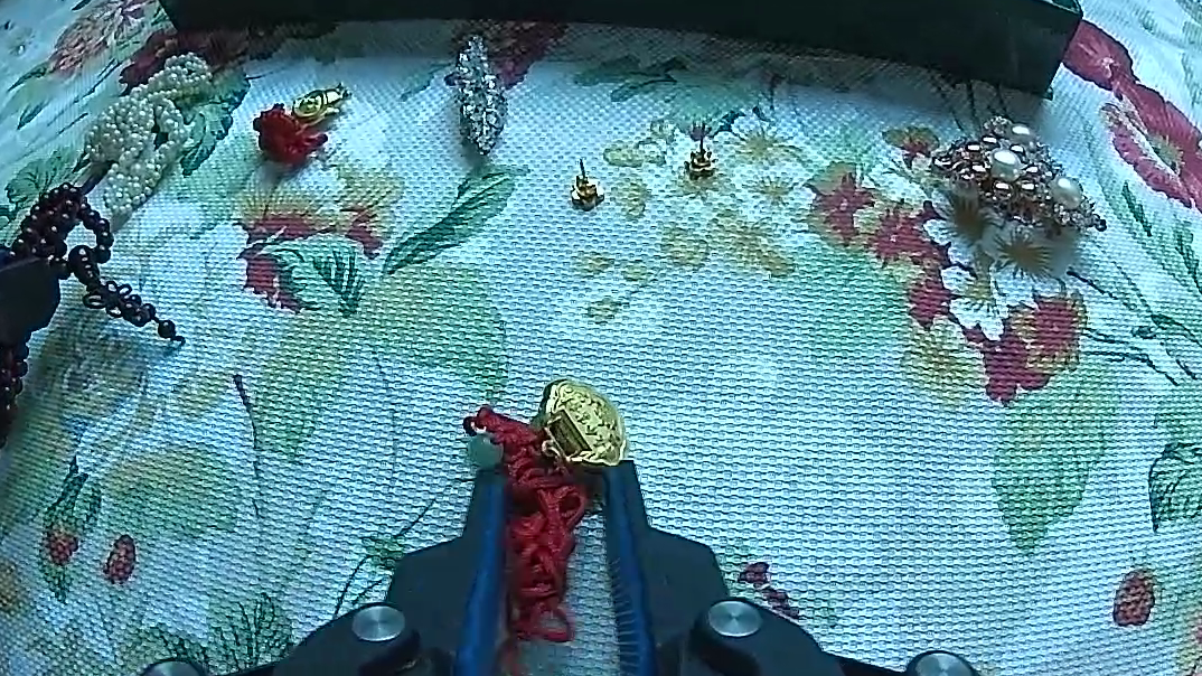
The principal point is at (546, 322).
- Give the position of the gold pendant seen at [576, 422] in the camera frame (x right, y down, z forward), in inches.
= (0.2, 0.8, 5.1)
